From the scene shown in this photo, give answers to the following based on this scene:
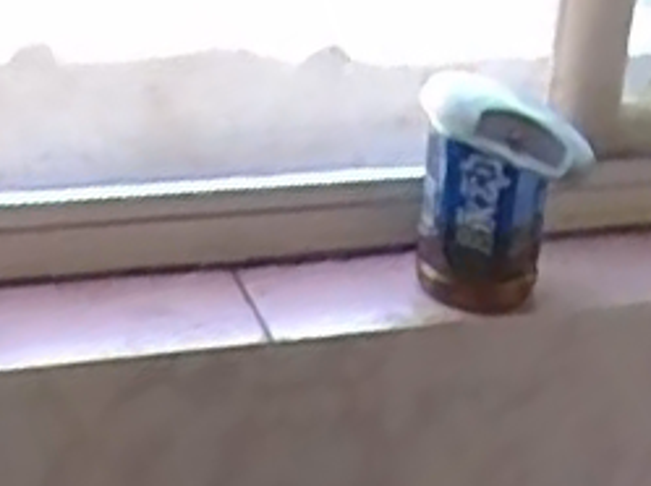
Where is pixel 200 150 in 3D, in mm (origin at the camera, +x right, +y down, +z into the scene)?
(-89, -66, 1097)

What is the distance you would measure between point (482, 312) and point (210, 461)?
0.682 ft

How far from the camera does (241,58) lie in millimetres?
1161

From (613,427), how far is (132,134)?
0.402m

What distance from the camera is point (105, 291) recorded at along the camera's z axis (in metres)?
1.033

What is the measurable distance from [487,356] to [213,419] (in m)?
0.194

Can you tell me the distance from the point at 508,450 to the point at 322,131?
10.65 inches

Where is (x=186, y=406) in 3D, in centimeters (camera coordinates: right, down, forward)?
(-8.9, 10.5, 97.0)

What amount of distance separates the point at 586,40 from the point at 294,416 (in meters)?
0.350

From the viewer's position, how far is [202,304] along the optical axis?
104.0cm

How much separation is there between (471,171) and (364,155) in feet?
0.434

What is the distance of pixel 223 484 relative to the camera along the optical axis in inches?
39.77

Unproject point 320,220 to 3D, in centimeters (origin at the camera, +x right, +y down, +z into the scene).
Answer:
(-0.3, -1.5, 107.4)

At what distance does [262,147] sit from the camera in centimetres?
109.7

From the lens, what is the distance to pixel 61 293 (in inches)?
40.39

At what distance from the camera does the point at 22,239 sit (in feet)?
3.324

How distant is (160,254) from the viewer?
1047 mm

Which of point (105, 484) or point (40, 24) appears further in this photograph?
point (40, 24)

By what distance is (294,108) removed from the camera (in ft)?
3.690
